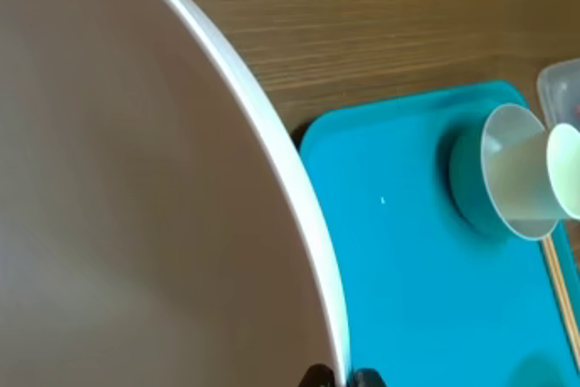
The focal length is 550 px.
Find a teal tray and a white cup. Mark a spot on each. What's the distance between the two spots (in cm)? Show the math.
Teal tray: at (454, 320), depth ≈ 45.3 cm
White cup: at (540, 170), depth ≈ 41.7 cm
Offset across the image ≈ 13.5 cm
Depth offset = 45.3 - 41.7 = 3.6 cm
Distance = sqrt(offset across the image^2 + depth offset^2) = sqrt(13.5^2 + 3.6^2) = 14.0 cm
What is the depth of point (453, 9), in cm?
52.9
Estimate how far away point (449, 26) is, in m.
0.520
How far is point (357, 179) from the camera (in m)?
0.411
